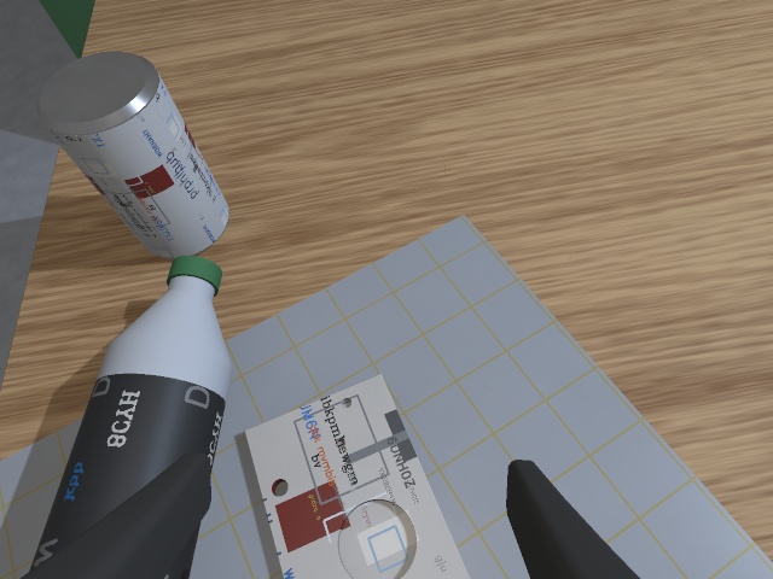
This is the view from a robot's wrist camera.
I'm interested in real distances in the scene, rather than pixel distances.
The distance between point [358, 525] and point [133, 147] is 23.3 cm.
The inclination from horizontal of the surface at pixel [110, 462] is 5 degrees.
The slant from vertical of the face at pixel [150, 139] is 0 degrees.
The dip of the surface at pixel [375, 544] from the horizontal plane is 0 degrees.
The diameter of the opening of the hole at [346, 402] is 0.6 cm.
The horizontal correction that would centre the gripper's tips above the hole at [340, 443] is 5.3 cm.
